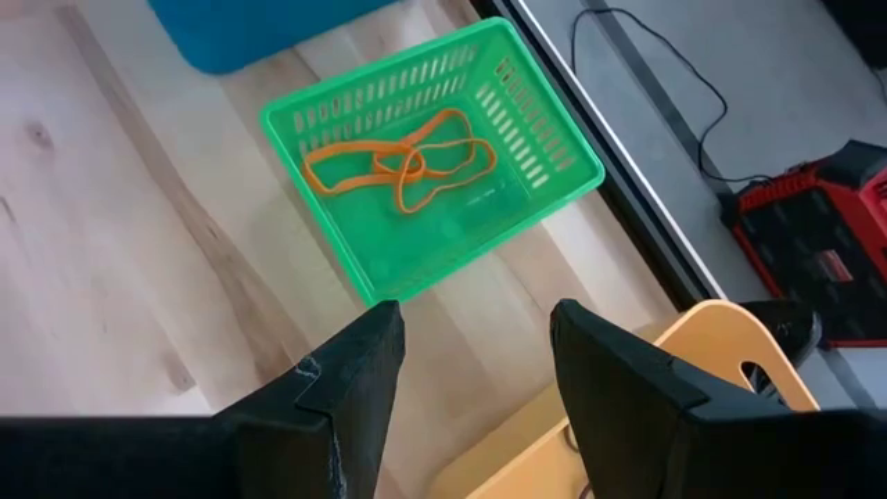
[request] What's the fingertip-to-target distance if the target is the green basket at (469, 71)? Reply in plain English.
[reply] It measures 8.4 inches.
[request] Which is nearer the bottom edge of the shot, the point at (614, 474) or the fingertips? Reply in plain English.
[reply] The point at (614, 474) is closer to the bottom edge than the fingertips.
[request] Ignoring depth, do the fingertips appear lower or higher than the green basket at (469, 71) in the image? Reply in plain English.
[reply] In the image, the fingertips appear lower than the green basket at (469, 71).
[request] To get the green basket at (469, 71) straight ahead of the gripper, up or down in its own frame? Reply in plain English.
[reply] Move up.
